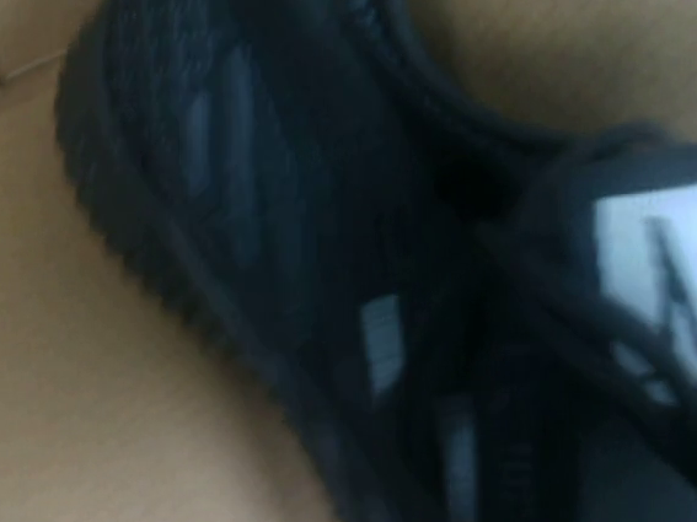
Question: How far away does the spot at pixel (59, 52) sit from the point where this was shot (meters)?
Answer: 0.224

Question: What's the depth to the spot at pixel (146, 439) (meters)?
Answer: 0.202

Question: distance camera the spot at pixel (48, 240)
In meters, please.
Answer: 0.212

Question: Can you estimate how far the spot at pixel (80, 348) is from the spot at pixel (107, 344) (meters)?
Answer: 0.007

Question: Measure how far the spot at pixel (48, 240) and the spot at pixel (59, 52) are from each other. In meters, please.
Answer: 0.058

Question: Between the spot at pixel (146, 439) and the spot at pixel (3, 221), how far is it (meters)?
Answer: 0.074

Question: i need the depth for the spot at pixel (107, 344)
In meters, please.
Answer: 0.207

